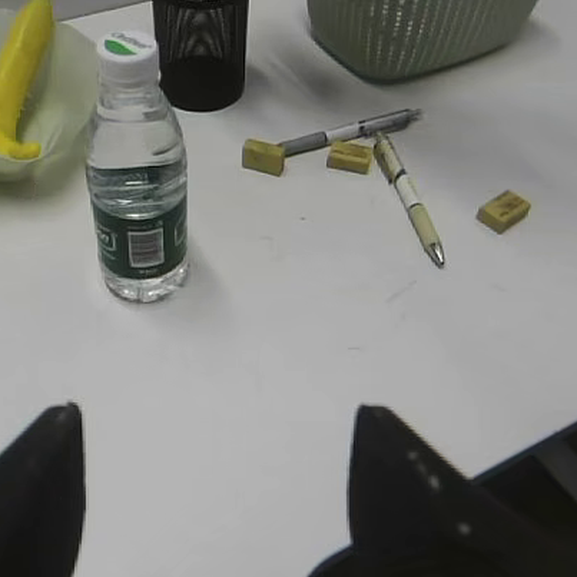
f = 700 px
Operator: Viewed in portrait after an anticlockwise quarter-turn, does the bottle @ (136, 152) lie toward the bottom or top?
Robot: bottom
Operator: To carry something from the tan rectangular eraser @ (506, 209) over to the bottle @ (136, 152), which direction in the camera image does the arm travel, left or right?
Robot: left
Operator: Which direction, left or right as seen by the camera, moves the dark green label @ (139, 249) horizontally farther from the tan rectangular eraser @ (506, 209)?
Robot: left
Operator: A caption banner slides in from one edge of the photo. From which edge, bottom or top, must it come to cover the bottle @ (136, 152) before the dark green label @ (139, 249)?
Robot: top
